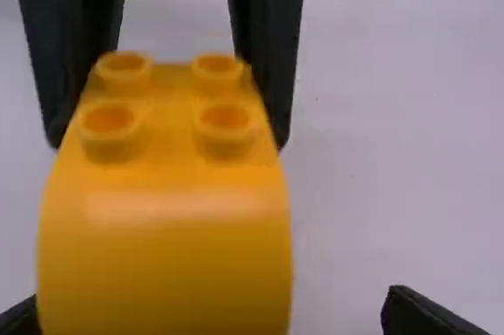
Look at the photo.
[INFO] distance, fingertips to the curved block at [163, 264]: 0.06 meters.
